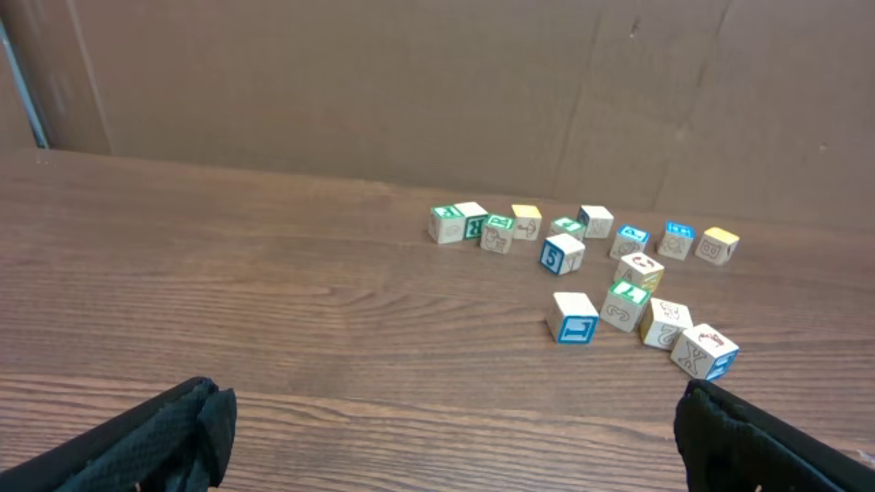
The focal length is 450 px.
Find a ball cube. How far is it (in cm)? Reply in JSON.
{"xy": [706, 350], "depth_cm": 33.4}
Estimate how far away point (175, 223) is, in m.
0.467
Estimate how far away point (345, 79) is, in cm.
57.5
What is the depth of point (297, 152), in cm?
63.2
